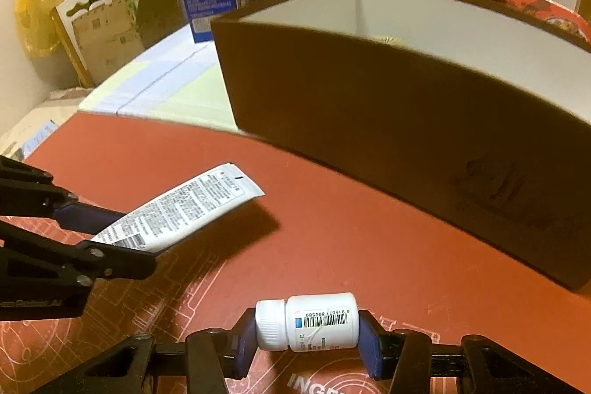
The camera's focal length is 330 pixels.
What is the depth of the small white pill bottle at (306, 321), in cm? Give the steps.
Real span: about 2.2 cm
Endpoints: (305, 295), (309, 350)
Span in the image = sqrt((309 - 305)^2 + (350 - 295)^2) = 55 px
Distance from the camera = focal length * real span / span in the image = 330 * 2.2 / 55 = 13.2 cm
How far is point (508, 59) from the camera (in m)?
0.287
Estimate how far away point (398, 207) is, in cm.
24.0
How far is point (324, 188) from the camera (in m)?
0.257
